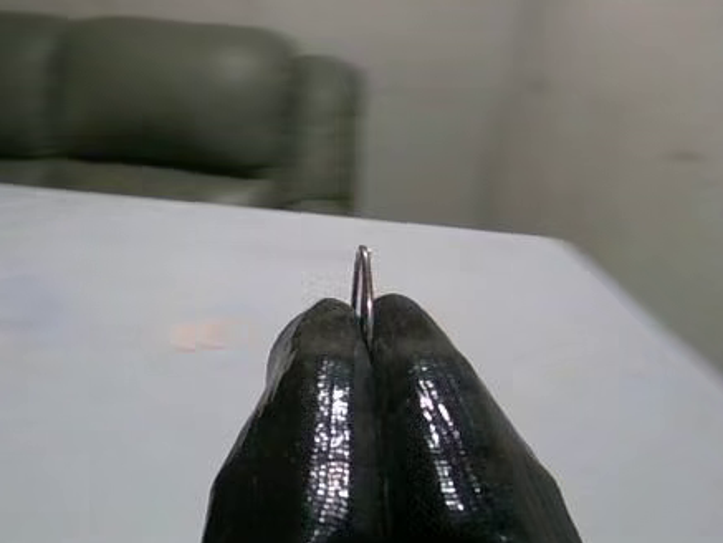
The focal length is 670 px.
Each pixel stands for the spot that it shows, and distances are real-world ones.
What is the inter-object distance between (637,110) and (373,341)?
0.977 metres

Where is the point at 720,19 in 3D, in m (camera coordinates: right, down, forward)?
(0.417, -0.295, 0.837)

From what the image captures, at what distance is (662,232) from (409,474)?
2.888 feet

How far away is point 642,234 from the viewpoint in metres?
0.901

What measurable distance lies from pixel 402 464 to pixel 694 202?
86.0 centimetres

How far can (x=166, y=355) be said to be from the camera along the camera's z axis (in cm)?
41.3

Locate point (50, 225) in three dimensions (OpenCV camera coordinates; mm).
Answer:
(-368, -54, 767)

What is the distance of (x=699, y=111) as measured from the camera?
0.841 m

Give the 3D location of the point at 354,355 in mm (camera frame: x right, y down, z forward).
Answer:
(-1, 9, 76)

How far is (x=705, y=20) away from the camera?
2.790 ft

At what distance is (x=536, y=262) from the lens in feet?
2.538

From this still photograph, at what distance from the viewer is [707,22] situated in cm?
85.0

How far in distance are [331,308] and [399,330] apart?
14mm

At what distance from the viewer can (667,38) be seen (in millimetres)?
909

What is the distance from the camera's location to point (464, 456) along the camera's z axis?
0.064m

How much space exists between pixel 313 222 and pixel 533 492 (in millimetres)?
778

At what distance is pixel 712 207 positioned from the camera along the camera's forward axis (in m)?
0.813
